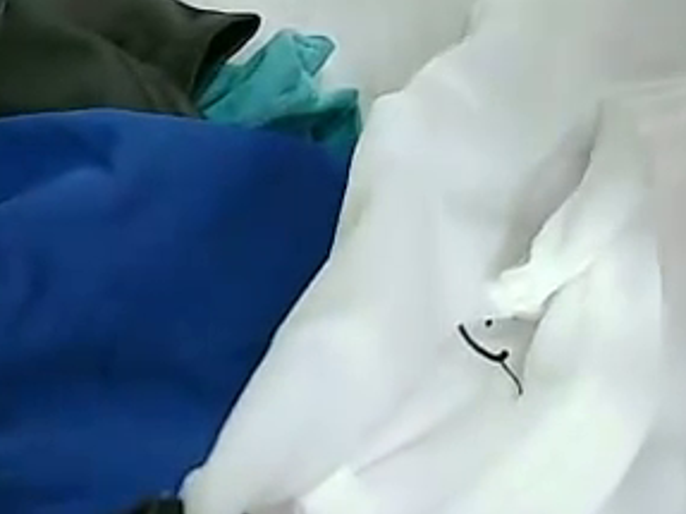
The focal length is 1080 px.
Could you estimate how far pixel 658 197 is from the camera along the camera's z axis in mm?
259

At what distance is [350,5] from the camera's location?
335 millimetres

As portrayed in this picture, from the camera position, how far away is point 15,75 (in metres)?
0.297

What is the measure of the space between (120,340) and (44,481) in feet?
0.137

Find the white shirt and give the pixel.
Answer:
[634,357]

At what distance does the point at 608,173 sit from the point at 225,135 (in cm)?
9.9

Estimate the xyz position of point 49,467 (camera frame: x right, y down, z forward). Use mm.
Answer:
(-74, 52, 263)

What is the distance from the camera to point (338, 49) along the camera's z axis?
0.333 m

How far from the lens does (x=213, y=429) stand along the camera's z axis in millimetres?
279

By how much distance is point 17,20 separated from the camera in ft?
1.008

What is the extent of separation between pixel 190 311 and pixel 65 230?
0.039 m

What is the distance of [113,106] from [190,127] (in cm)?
2.1

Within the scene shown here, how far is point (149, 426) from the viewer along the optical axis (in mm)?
274

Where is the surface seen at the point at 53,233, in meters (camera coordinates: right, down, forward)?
(-0.075, -0.006, 0.279)

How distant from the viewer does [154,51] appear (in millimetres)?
310
